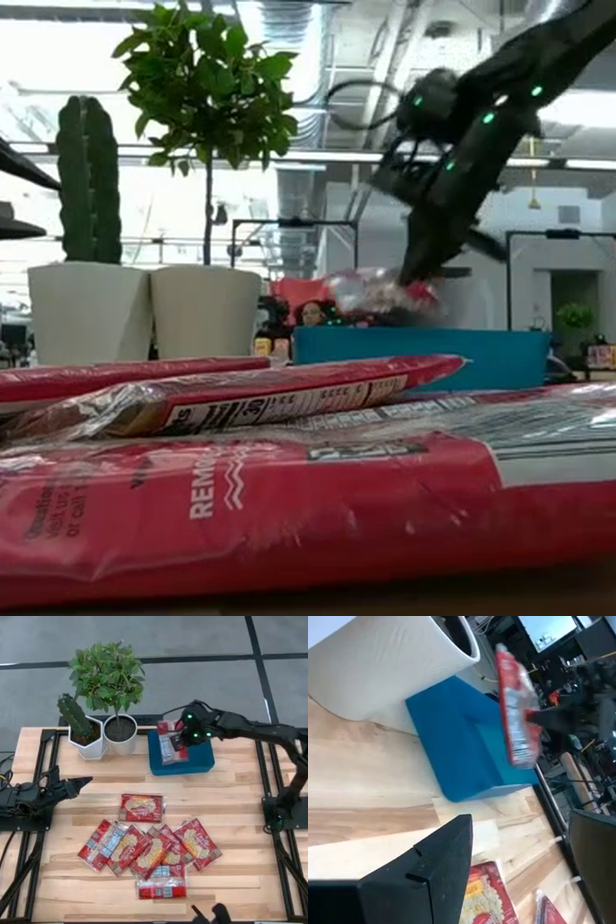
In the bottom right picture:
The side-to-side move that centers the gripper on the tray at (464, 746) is 1.8 inches left.
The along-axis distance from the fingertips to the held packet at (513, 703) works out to 12.6 inches.
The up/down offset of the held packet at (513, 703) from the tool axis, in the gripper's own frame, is 0.5 inches up.
